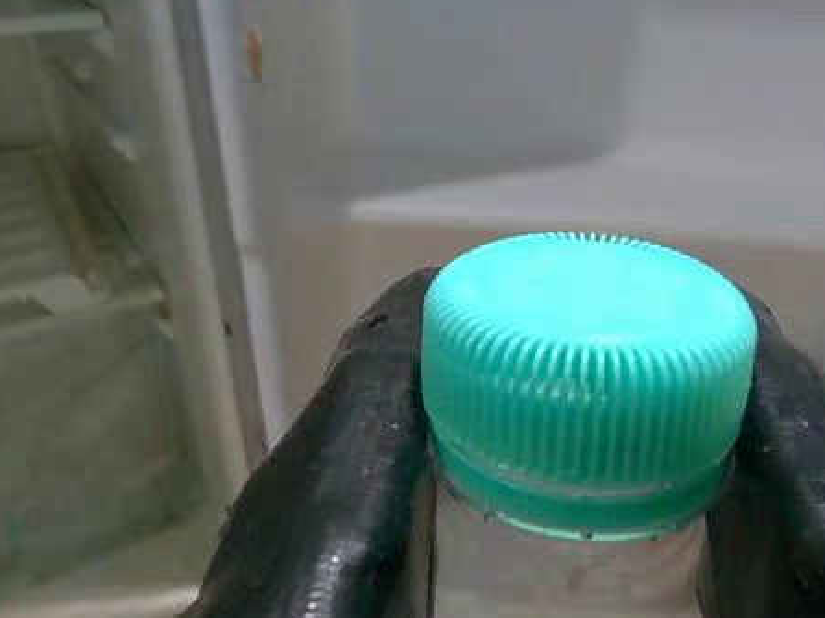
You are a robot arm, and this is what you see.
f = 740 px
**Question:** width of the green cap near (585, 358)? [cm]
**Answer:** 2.9cm

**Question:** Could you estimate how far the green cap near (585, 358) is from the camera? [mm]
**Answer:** 60mm

